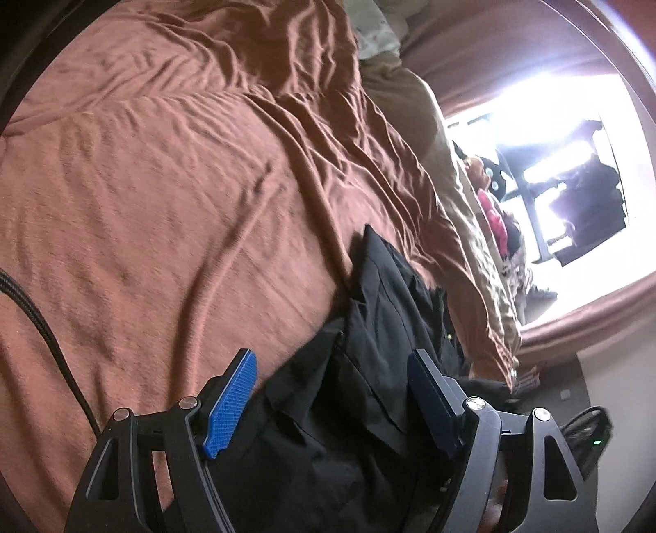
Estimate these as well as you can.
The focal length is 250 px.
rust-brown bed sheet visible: Yep
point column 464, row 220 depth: 795 mm
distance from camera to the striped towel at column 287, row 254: No striped towel in view
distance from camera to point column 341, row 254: 284 mm
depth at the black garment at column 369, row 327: 256 mm
